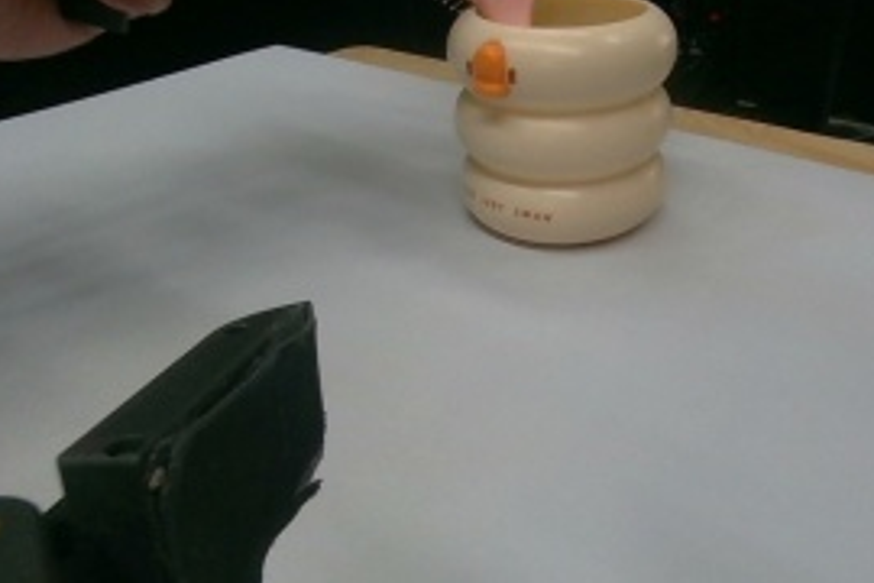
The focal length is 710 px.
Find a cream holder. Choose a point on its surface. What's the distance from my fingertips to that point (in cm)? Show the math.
Where the fingertips would meet: at (601, 344), depth ≈ 11.2 cm
Cream holder: at (564, 105), depth ≈ 29.1 cm
Ahead = object depth − fingertip depth = 29.1 − 11.2 = 17.9 cm
Right of the fingertips ≈ -0.1 cm
Down from the fingertips ≈ -8.8 cm
Total distance = √(ahead² + right² + down²) = √(17.9² + (-0.1)² + (-8.8)²) = 19.9 cm
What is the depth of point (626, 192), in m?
0.323
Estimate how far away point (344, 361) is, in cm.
26.8
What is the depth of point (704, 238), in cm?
34.0
